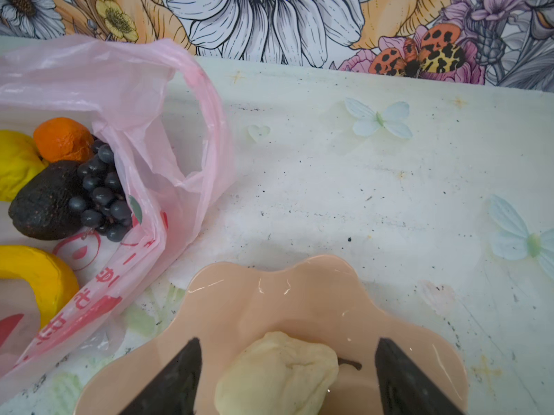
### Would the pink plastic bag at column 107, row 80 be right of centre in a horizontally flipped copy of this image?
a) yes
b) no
a

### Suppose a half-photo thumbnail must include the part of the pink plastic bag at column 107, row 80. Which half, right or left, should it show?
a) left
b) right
a

